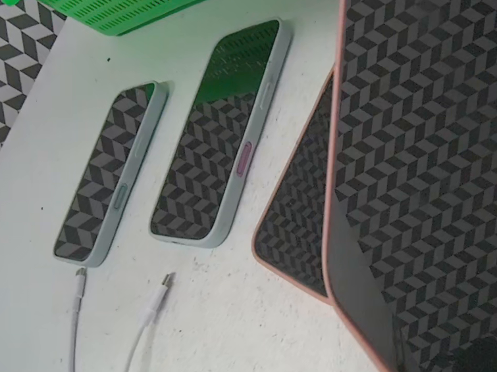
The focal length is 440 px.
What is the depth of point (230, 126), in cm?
27.1
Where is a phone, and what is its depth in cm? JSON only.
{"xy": [192, 219], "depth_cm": 26.3}
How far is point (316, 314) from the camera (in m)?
0.200
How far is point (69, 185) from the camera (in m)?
0.404
